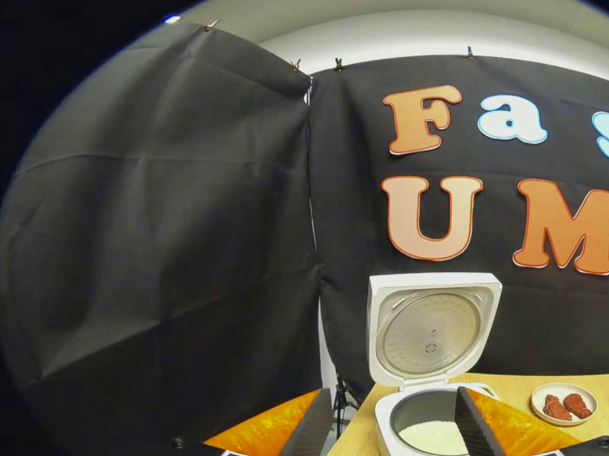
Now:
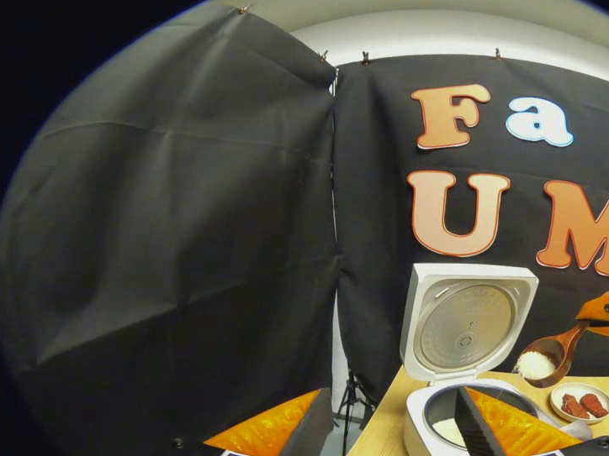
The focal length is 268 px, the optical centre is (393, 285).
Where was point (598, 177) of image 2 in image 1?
[574, 173]
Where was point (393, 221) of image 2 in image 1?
[371, 227]
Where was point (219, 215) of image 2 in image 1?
[195, 234]
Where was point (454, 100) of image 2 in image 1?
[425, 103]
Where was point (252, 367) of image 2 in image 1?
[238, 375]
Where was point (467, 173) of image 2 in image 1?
[439, 176]
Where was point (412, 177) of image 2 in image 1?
[386, 184]
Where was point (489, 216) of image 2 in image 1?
[463, 218]
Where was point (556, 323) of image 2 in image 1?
[536, 323]
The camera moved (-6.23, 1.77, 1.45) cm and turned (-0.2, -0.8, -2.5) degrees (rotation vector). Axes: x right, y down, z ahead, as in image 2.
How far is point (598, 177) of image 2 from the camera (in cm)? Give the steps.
Match in image 1: (574, 173)
Lens distortion: too large to triangulate
Depth ≈ 63.6 cm
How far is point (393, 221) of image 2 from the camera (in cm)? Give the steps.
Match in image 1: (371, 227)
Lens distortion: too large to triangulate
Depth ≈ 94.8 cm
